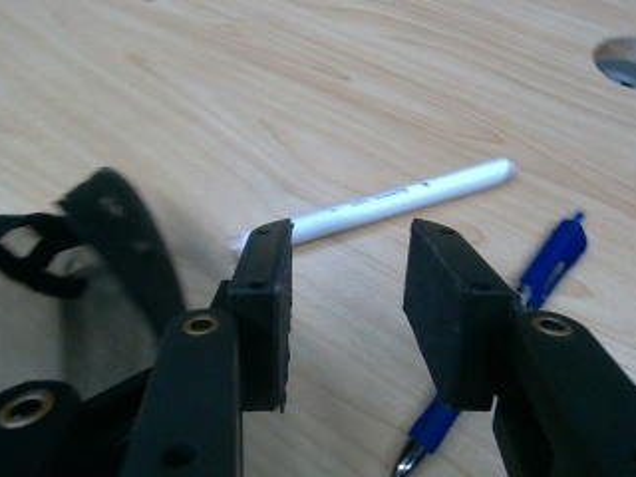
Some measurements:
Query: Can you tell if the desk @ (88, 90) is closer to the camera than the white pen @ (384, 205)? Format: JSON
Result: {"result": false}
